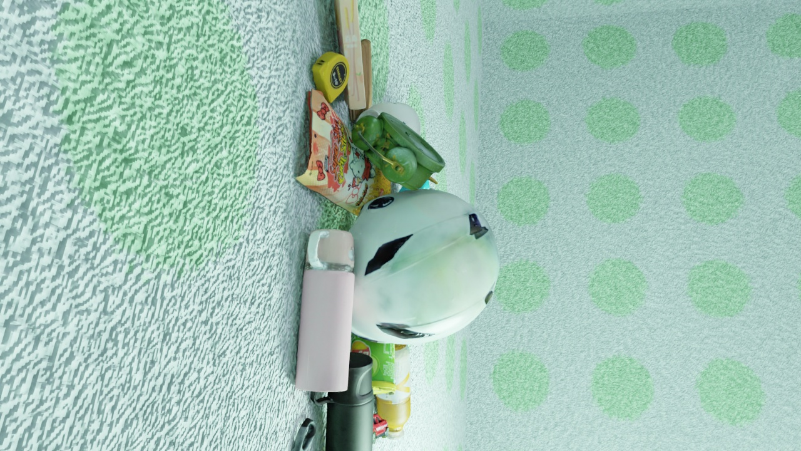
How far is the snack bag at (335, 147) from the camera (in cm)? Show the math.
Edge pixels: (308, 91), (386, 194)
True size across the view ≈ 18.1 cm
Size in the image = √((386 − 308)² + (194 − 91)²) = 129 px
Focal length ≈ 570 px
Depth = focal length × true size / size in the image = 570 × 18.1 / 129 = 80.0 cm
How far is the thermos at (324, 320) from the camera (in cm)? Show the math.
Edge pixels: (331, 229), (321, 392)
True size across the view ≈ 20.3 cm
Size in the image = √((331 − 321)² + (392 − 229)²) = 163 px
Depth = focal length × true size / size in the image = 570 × 20.3 / 163 = 71.0 cm
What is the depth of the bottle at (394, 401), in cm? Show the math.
Edge pixels: (396, 344), (395, 438)
True size across the view ≈ 17.5 cm
Size in the image = √((396 − 395)² + (438 − 344)²) = 94 px
Depth = focal length × true size / size in the image = 570 × 17.5 / 94 = 106.1 cm
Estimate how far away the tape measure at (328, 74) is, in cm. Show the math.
Edge pixels: (330, 51), (330, 103)
True size across the view ≈ 6.9 cm
Size in the image = 103 − 51 = 52 px
Depth = focal length × true size / size in the image = 570 × 6.9 / 52 = 75.6 cm
